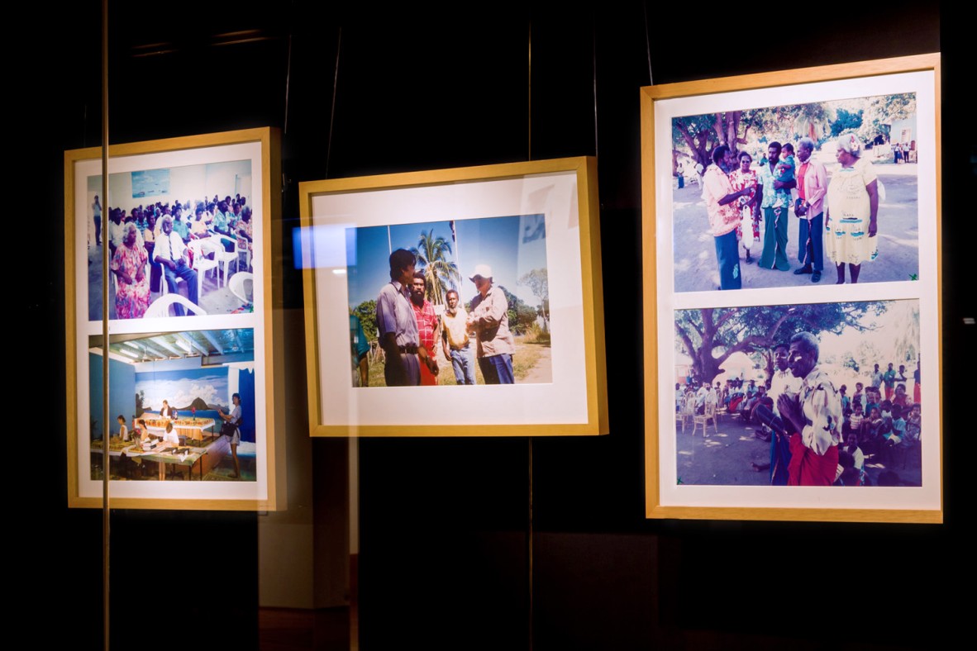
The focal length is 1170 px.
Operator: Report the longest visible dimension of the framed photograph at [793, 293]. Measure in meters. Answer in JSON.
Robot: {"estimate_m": 0.62}
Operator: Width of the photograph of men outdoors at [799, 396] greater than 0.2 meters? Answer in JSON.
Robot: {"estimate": true}
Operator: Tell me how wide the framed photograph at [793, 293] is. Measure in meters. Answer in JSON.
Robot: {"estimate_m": 0.41}
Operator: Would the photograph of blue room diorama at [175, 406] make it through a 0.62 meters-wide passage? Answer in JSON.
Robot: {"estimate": true}
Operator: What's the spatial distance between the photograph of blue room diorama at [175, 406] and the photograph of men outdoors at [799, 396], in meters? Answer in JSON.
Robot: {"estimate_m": 0.98}
